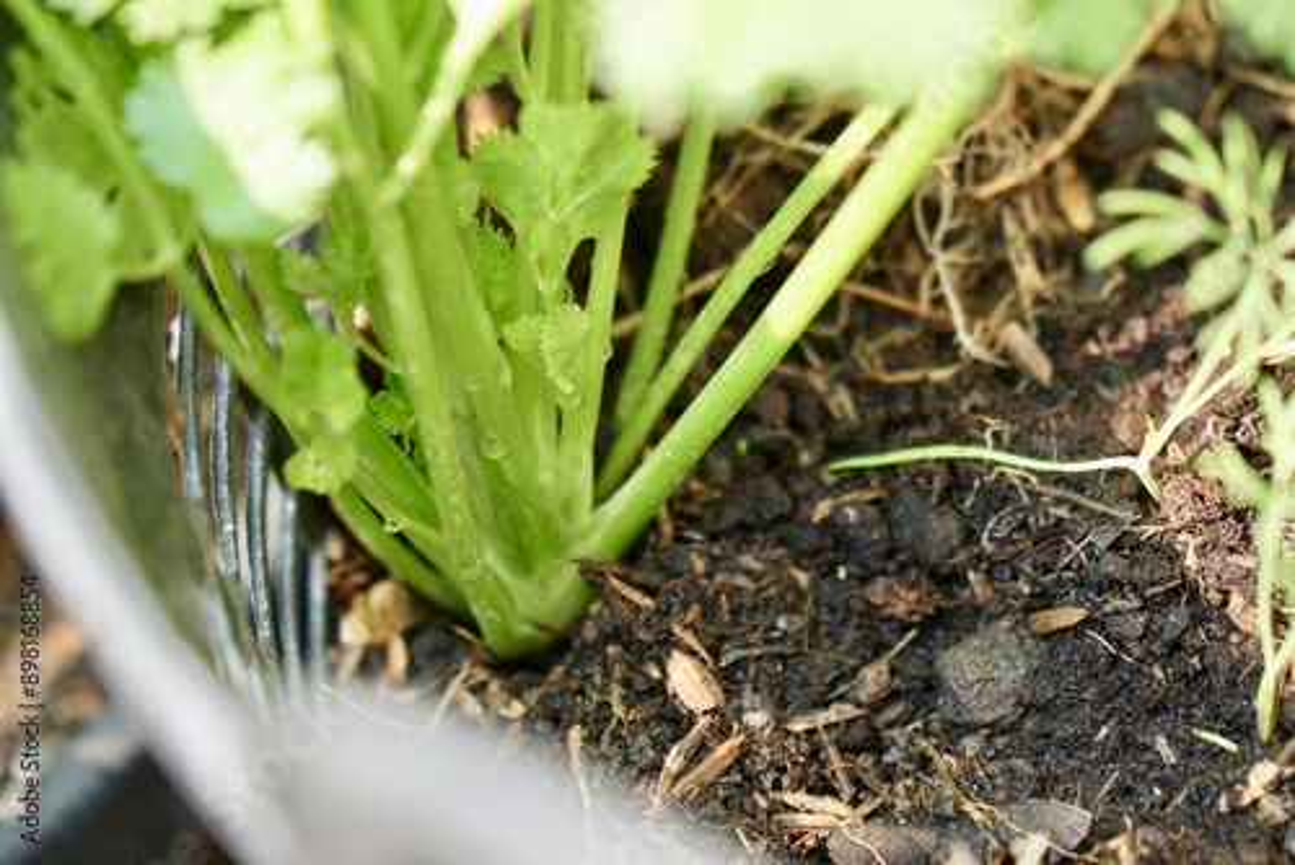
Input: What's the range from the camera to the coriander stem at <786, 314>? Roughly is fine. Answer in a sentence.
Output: The coriander stem at <786, 314> lies at roughly 374 mm from the camera.
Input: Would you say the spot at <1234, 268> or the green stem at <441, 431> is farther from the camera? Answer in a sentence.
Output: Out of the spot at <1234, 268> and the green stem at <441, 431>, the one further from the camera is the spot at <1234, 268>.
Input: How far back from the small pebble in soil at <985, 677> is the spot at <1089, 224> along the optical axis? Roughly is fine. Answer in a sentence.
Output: The distance from the camera to the spot at <1089, 224> exceeds that to the small pebble in soil at <985, 677> by 70 mm.
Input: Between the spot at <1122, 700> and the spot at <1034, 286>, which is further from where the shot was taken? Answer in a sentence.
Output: Of the spot at <1034, 286> and the spot at <1122, 700>, the camera is farther from the spot at <1034, 286>.
